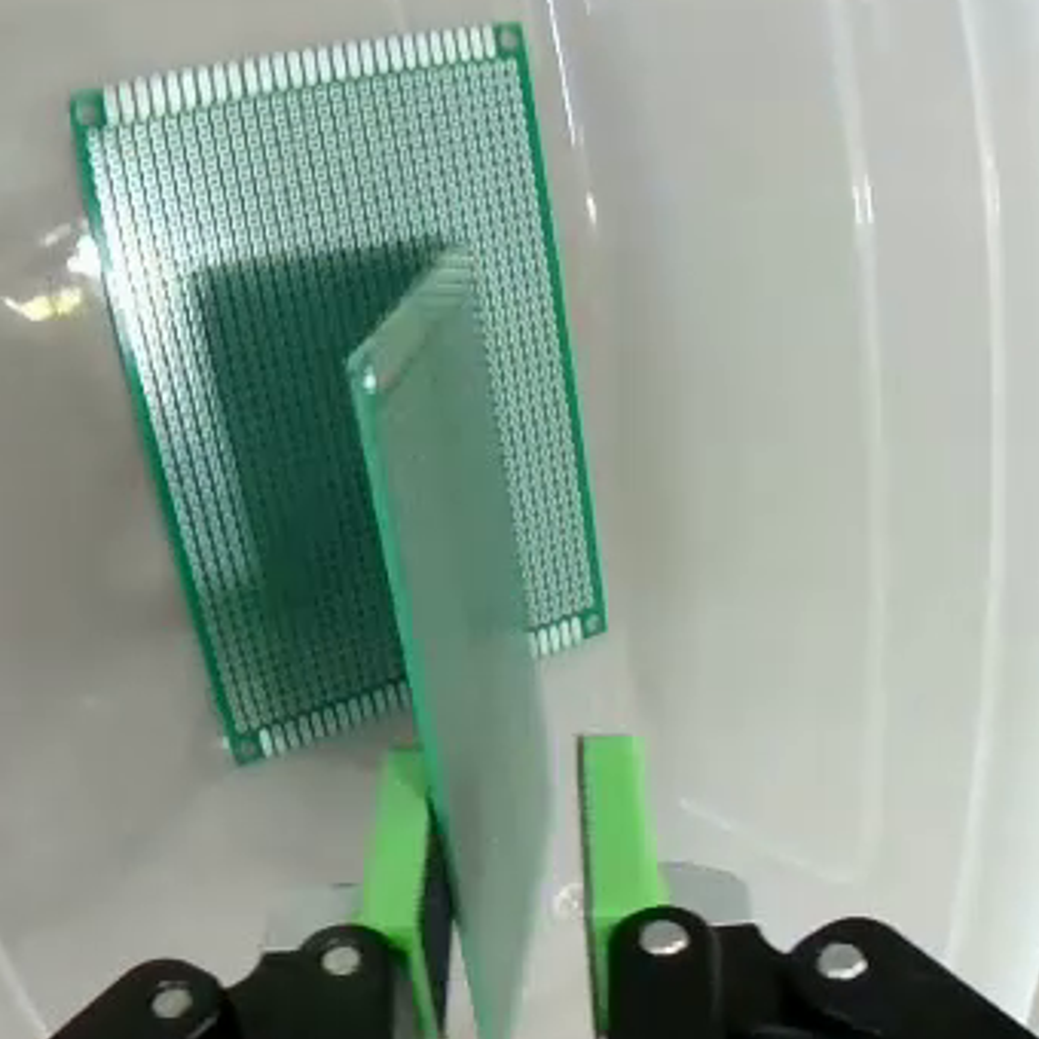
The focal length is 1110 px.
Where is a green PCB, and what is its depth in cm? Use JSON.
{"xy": [273, 194], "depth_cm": 18.1}
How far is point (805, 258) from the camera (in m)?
0.165
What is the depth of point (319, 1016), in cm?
9.6
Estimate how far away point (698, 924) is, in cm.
10.3
